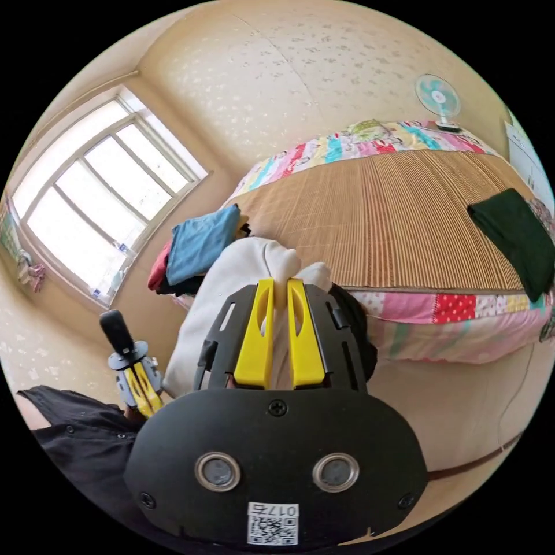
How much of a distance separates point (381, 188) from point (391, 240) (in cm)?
29.0

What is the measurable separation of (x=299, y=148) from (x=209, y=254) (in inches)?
58.94

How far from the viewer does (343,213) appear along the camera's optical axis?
49.7 cm

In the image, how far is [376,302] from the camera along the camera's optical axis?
30.9cm

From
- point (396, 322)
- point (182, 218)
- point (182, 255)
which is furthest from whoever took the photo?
point (182, 218)

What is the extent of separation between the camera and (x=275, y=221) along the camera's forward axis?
0.68m

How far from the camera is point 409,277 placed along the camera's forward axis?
282mm

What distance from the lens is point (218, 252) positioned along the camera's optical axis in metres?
0.47

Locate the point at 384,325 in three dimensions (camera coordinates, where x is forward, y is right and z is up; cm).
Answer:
(30.4, 23.5, -9.1)

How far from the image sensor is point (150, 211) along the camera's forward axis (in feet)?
4.23

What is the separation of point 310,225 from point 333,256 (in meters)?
0.19

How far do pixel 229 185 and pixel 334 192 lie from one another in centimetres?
174.3

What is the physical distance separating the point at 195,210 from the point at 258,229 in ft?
4.09

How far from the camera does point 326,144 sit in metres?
1.00

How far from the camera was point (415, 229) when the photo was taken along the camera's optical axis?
1.069ft

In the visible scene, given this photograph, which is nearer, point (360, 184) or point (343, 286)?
point (343, 286)

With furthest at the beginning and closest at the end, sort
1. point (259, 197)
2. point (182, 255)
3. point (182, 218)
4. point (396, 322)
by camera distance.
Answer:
point (182, 218) → point (259, 197) → point (182, 255) → point (396, 322)

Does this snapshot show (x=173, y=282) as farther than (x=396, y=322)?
Yes

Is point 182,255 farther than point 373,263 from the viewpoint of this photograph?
Yes

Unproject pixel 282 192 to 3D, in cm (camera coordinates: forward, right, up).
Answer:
(81.2, 2.7, 50.5)

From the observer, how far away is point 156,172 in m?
1.26

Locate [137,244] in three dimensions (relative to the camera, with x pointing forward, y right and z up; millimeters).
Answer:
(1163, -1336, 380)

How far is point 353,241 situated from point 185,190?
193.3cm
